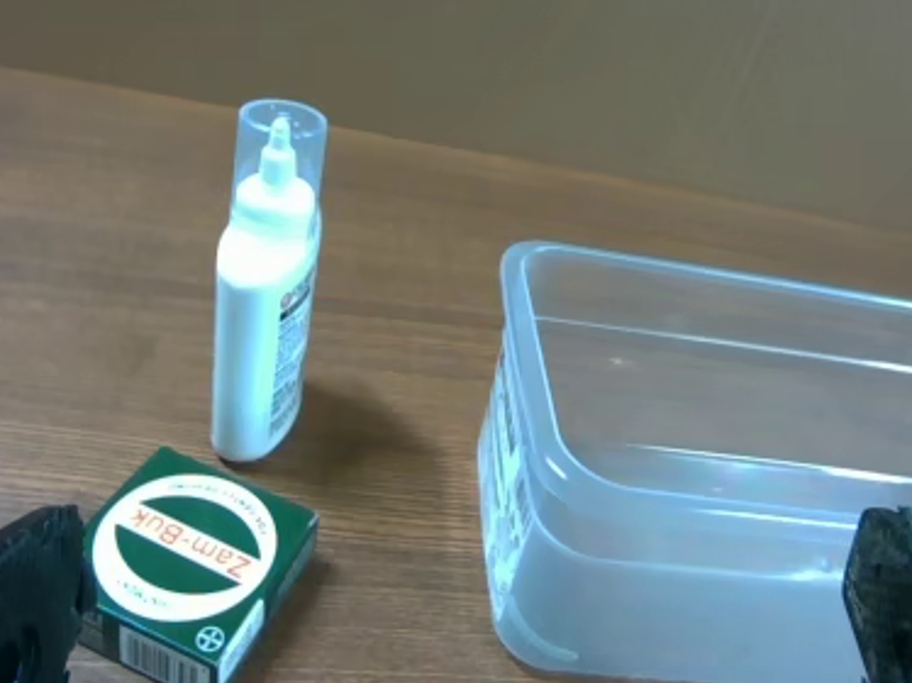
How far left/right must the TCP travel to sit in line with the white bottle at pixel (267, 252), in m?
left 0.069 m
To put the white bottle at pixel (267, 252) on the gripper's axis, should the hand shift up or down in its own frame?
down
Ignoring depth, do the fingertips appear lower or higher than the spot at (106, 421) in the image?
lower
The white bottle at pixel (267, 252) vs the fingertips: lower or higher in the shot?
higher
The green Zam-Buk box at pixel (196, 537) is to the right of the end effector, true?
no
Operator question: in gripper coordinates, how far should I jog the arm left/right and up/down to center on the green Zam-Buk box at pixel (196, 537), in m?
left 0.088 m, down 0.117 m
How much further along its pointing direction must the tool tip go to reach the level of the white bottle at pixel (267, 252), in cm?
roughly 17.1 cm
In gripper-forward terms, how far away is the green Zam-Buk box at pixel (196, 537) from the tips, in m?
roughly 0.118 m
